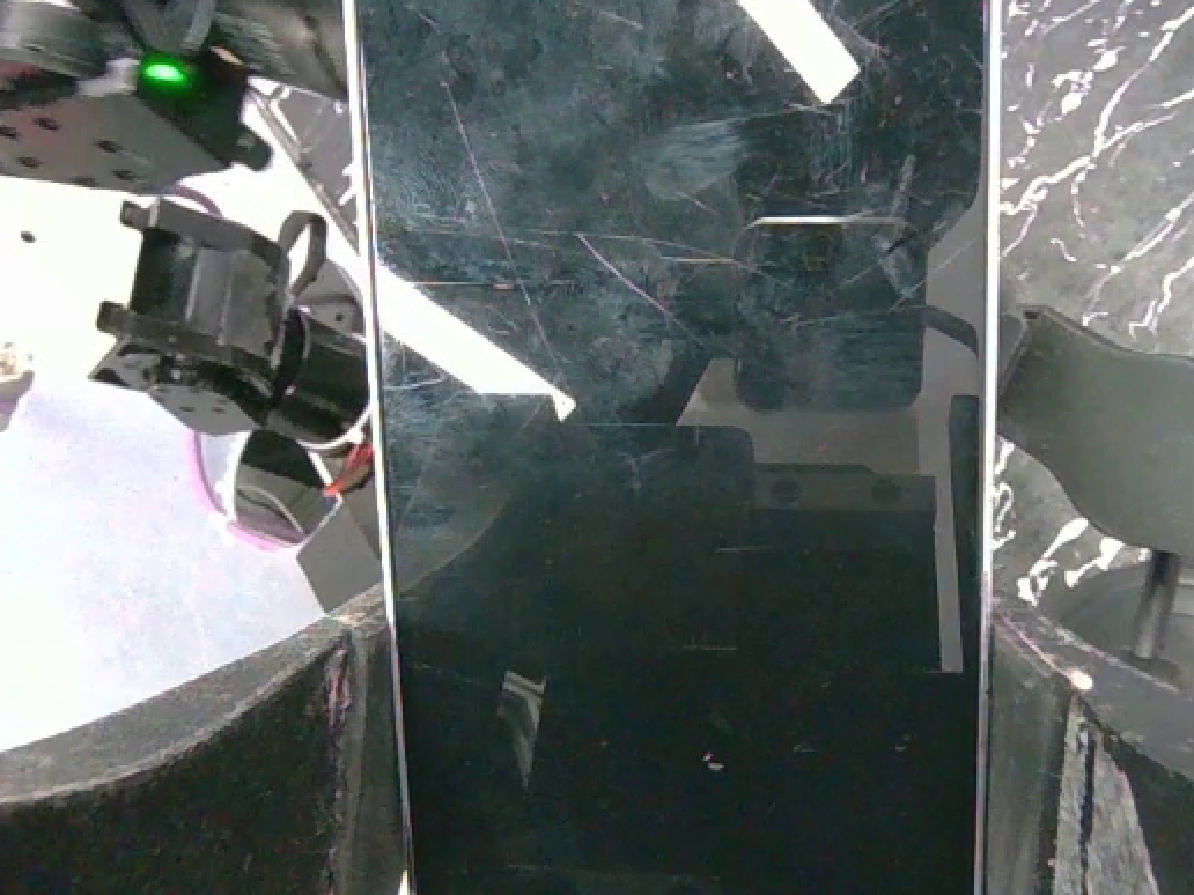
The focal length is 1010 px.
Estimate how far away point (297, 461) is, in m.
0.555
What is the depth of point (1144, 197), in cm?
39.1
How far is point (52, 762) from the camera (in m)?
0.074
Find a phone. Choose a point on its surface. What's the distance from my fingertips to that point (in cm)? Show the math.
Where the fingertips would meet: pixel (696, 589), depth ≈ 14.9 cm
Phone: pixel (676, 89), depth ≈ 10.1 cm
Ahead = object depth - fingertip depth = 10.1 - 14.9 = -4.8 cm
Right of the fingertips ≈ 0.0 cm
Down from the fingertips ≈ -5.6 cm
Total distance = sqrt(ahead^2 + right^2 + down^2) = sqrt((-4.8)^2 + 0.0^2 + (-5.6)^2) = 7.4 cm
